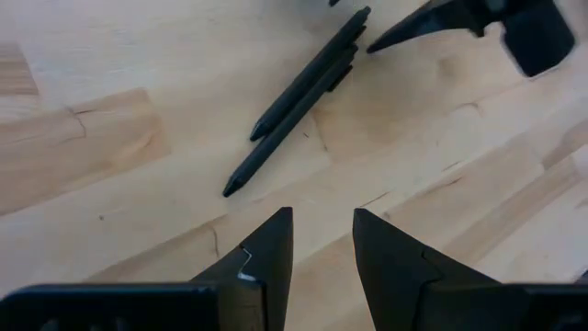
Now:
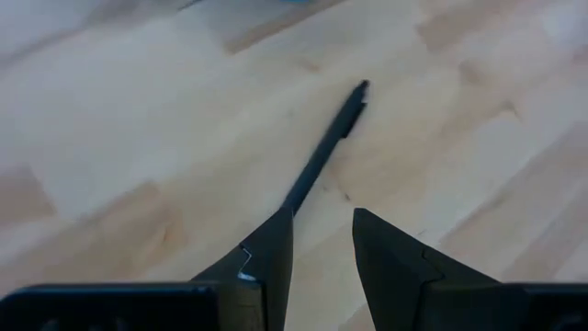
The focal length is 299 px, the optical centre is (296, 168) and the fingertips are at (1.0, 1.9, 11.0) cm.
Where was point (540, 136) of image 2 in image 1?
[496, 135]
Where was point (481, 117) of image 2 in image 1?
[450, 107]
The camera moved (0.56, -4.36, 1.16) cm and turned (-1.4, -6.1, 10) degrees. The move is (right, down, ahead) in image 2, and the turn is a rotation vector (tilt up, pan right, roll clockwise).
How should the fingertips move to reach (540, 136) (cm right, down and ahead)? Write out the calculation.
In image 1: (496, 135)
Lens distortion: small
Corrected for the turn = (496, 135) rotated by (1.4, 6.1, -10) degrees = (536, 84)
Disparity in y = 84 - 136 = -52 px
Pixels from centre = 84 - 168 = -84 px
Depth = (focal length × move down - pixels from centre × move ahead) / disparity = (299 × (-4.36) - (-84) × 1.16) / (-52) = (-1303.64 - (-97.44)) / (-52) = -1206.2 / (-52) = 23.2 cm
Right of the camera ≈ 19.3 cm
Down from the camera ≈ -2.5 cm
From the fingertips = (right, down, depth) - fingertips = (19.3, -2.5, 23.2) - (1.0, 1.9, 11.0) = (18.3, -4.4, 12.2) cm
Between the fingers? no
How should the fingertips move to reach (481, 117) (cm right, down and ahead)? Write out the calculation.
In image 1: (450, 107)
Lens distortion: small
Corrected for the turn = (450, 107) rotated by (1.4, 6.1, -10) degrees = (479, 65)
Disparity in y = 65 - 117 = -52 px
Pixels from centre = 65 - 168 = -103 px
Depth = (focal length × move down - pixels from centre × move ahead) / disparity = (299 × (-4.36) - (-103) × 1.16) / (-52) = (-1303.64 - (-119.48)) / (-52) = -1184.16 / (-52) = 22.8 cm
Right of the camera ≈ 14.4 cm
Down from the camera ≈ -3.9 cm
From the fingertips = (right, down, depth) - fingertips = (14.4, -3.9, 22.8) - (1.0, 1.9, 11.0) = (13.4, -5.8, 11.8) cm
Between the fingers? no
